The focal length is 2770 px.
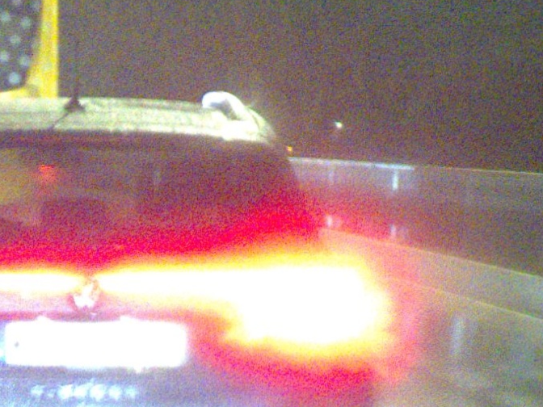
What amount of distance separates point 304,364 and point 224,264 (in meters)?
0.32

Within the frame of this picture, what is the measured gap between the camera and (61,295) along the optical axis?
7.06m

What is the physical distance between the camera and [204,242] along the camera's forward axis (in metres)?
7.04

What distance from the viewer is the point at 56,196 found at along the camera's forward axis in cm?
702

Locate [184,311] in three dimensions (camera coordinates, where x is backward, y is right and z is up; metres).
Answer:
(-7.05, -0.22, -0.27)

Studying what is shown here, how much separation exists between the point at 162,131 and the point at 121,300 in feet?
1.63

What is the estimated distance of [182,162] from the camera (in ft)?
23.8

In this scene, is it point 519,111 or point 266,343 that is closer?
point 266,343

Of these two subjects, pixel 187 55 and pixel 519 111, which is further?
pixel 519 111

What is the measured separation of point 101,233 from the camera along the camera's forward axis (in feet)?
23.2

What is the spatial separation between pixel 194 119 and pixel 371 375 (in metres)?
0.89

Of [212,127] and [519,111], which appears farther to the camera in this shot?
[519,111]

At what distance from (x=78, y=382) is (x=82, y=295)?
22cm

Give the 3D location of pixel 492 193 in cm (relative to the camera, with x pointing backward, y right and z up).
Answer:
(-2617, 208, 9)

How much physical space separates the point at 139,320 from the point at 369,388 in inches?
24.1

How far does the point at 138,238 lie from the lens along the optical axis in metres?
7.02

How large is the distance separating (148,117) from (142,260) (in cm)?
47

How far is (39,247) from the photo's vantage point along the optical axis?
710 centimetres

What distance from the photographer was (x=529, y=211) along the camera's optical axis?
25.0 metres

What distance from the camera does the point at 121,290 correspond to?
7090mm

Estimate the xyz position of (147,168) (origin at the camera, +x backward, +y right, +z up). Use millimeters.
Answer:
(-7273, -326, 92)
